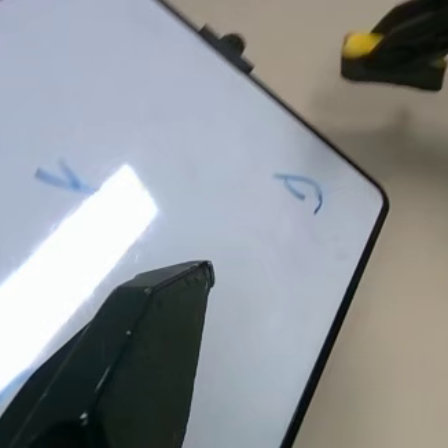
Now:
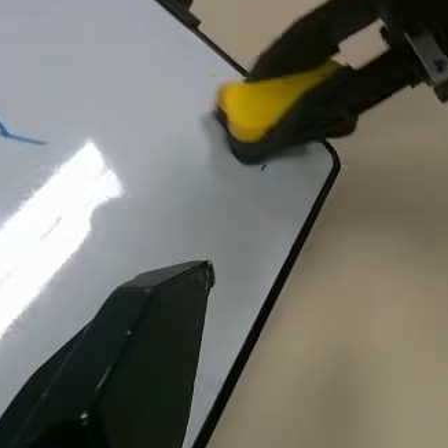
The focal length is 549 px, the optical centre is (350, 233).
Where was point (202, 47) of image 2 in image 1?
[255, 92]
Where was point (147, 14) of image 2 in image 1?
[203, 63]
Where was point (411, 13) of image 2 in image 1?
moved
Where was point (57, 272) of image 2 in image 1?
hidden
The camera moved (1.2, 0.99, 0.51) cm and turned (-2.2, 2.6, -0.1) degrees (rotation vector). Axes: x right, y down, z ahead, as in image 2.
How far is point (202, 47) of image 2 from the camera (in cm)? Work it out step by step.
In image 1: (255, 92)
Lens distortion: small
Without the rotation = (255, 92) rotated by (2.2, -2.6, 0.1) degrees = (228, 68)
Shift in x = 228 - 202 = 26 px
Pixels from centre = 228 - 350 = -122 px
Depth = (focal length * move right - pixels from centre * move ahead) / shift = (549 * 1.2 - (-122) * 0.51) / 26 = (658.8 - (-62.22)) / 26 = 721.02 / 26 = 27.7 cm
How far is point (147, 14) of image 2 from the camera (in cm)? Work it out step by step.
In image 1: (203, 63)
Lens distortion: small
Without the rotation = (203, 63) rotated by (2.2, -2.6, 0.1) degrees = (174, 37)
Shift in x = 174 - 147 = 27 px
Pixels from centre = 174 - 350 = -176 px
Depth = (focal length * move right - pixels from centre * move ahead) / shift = (549 * 1.2 - (-176) * 0.51) / 27 = (658.8 - (-89.76)) / 27 = 748.56 / 27 = 27.7 cm
